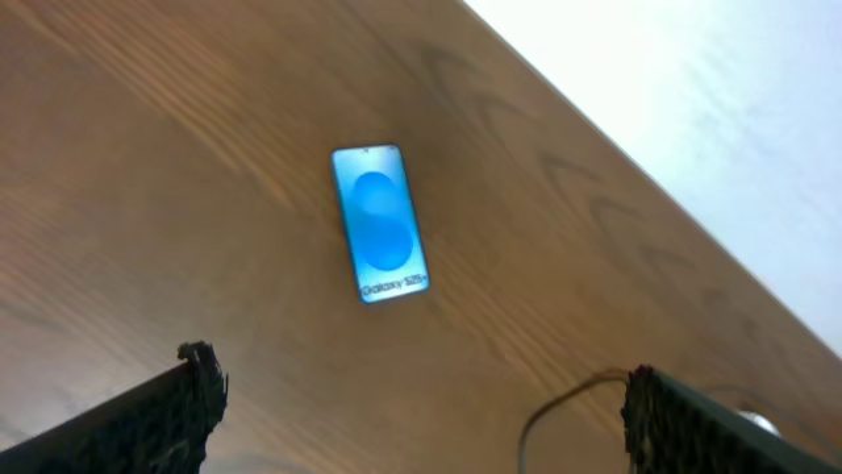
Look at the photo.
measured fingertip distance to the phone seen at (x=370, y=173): 362 mm.
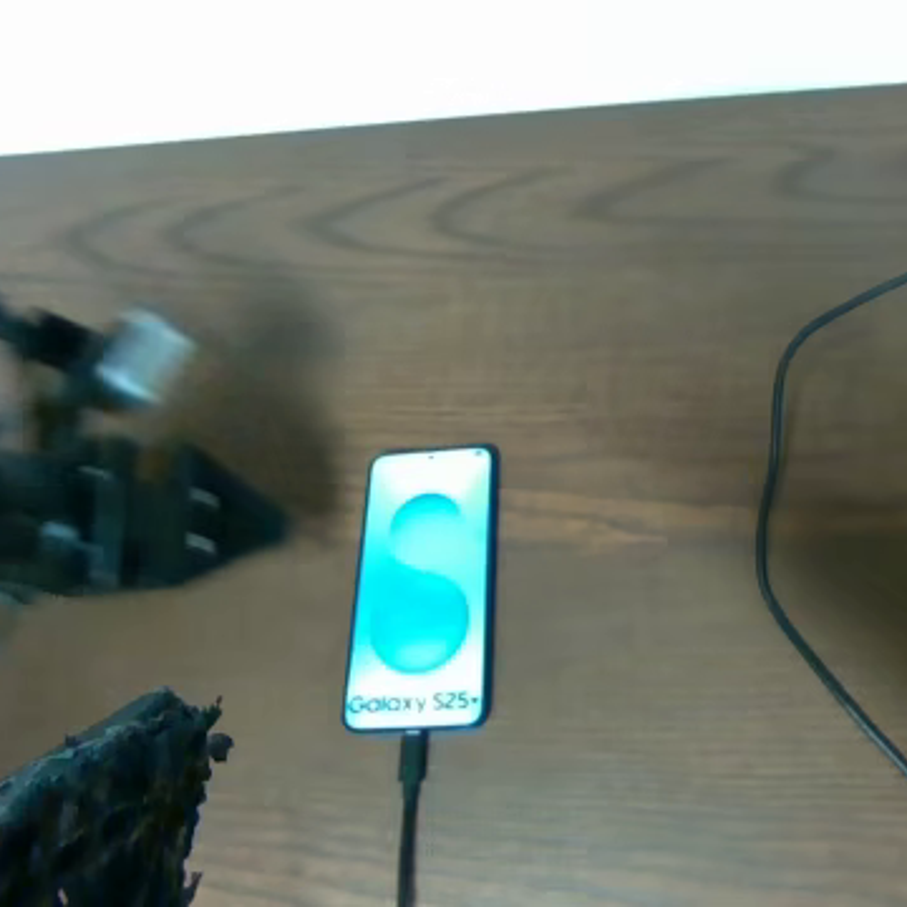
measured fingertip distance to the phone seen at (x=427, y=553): 364 mm.
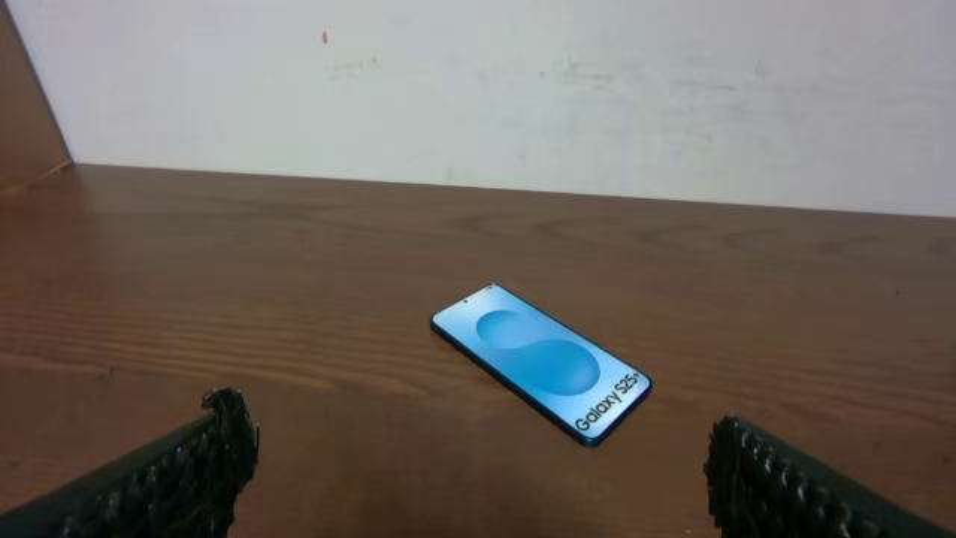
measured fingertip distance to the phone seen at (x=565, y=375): 248 mm.
